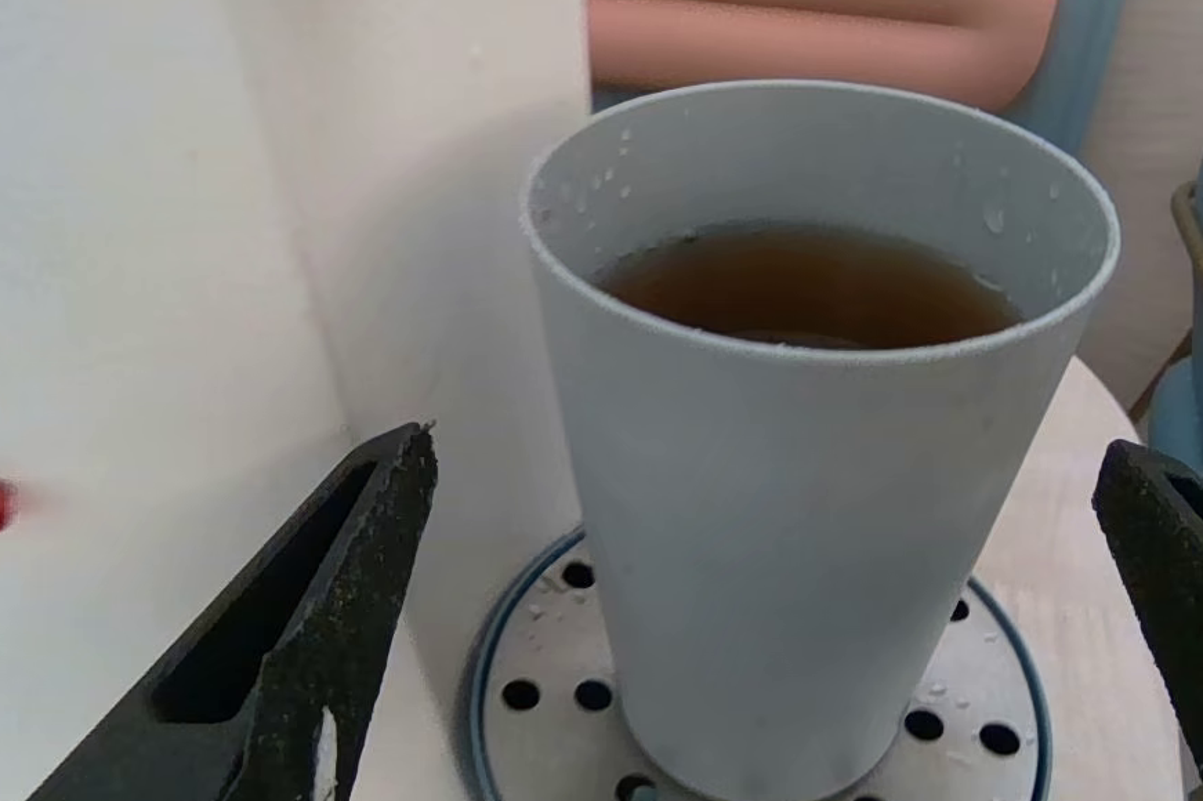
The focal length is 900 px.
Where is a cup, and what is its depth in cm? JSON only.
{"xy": [797, 470], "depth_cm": 10.6}
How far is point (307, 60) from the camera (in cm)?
10.4
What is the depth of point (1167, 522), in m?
0.10
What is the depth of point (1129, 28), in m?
0.95
